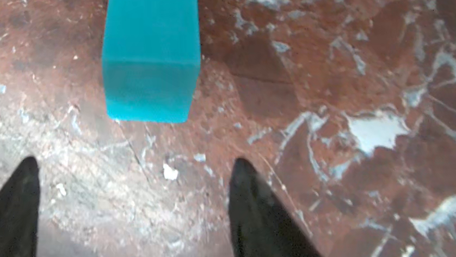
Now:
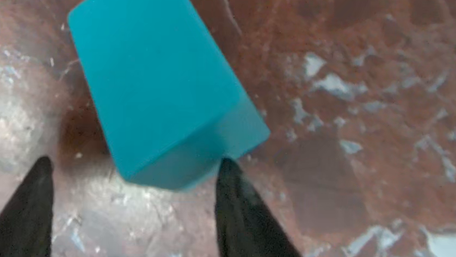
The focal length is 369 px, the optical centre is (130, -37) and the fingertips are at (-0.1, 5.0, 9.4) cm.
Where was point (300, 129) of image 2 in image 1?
[241, 33]
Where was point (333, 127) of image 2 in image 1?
[266, 32]
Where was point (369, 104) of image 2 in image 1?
[292, 12]
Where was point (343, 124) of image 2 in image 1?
[273, 29]
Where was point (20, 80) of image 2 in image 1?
[32, 0]
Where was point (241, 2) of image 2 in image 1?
out of view
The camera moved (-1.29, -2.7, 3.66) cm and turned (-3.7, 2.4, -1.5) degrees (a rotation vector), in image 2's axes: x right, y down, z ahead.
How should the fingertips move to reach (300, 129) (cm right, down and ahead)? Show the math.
In image 1: (241, 33)
Lens distortion: small
With the camera's turn undone = (241, 33) rotated by (3.7, -2.4, 1.5) degrees = (222, 11)
Disparity in y = 11 - 129 = -118 px
Pixels from centre = 11 - (-37) = 48 px
Depth = (focal length * move down - pixels from centre * move ahead) / disparity = (369 * (-2.7) - 48 * 3.66) / (-118) = (-996.3 - 175.68) / (-118) = -1171.98 / (-118) = 9.9 cm
Right of the camera: about 4.6 cm
Down from the camera: about 4.2 cm
Offset = (right, down, depth) - fingertips = (4.6, 4.2, 9.9) - (-0.1, 5.0, 9.4) = (4.7, -0.8, 0.5) cm
Would closing now pinch that exact spot? maybe
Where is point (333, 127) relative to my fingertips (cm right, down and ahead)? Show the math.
In image 1: (266, 32)
Lens distortion: small
With the camera's turn undone = (266, 32) rotated by (3.7, -2.4, 1.5) degrees = (246, 10)
Disparity in y = 10 - 127 = -117 px
Pixels from centre = 10 - (-37) = 47 px
Depth = (focal length * move down - pixels from centre * move ahead) / disparity = (369 * (-2.7) - 47 * 3.66) / (-117) = (-996.3 - 172.02) / (-117) = -1168.32 / (-117) = 10.0 cm
Right of the camera: about 5.5 cm
Down from the camera: about 4.2 cm
Offset = (right, down, depth) - fingertips = (5.5, 4.2, 10.0) - (-0.1, 5.0, 9.4) = (5.6, -0.8, 0.6) cm
Would closing now pinch that exact spot? no
